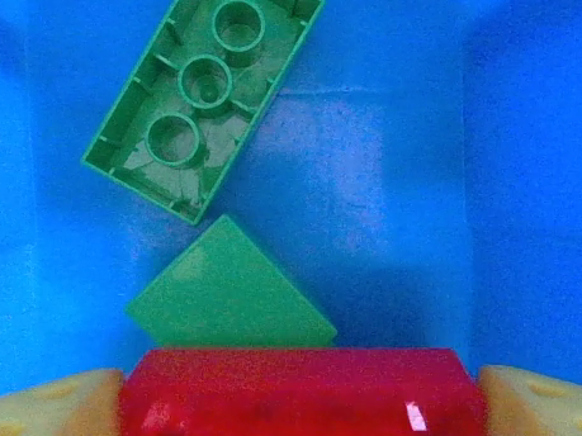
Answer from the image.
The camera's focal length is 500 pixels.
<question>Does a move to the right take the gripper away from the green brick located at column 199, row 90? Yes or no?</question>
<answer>Yes</answer>
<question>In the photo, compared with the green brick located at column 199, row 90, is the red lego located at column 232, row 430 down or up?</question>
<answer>Down</answer>
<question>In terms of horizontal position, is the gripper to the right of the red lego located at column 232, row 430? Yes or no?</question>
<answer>Yes</answer>
